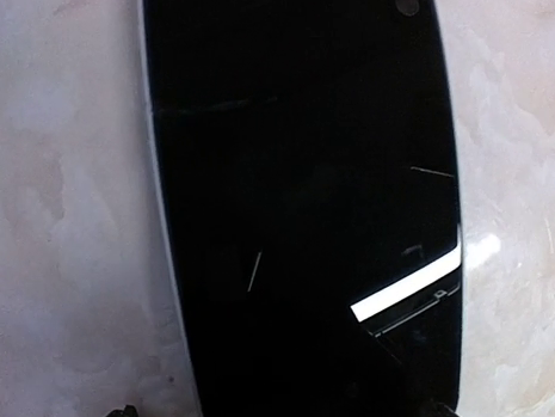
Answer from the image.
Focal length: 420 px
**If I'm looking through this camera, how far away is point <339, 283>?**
9.9 cm

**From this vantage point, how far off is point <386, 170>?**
9.9 cm

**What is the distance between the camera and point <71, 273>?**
8.9 cm

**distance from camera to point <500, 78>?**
11.0 cm

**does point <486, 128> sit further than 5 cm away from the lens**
yes

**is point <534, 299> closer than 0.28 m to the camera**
yes

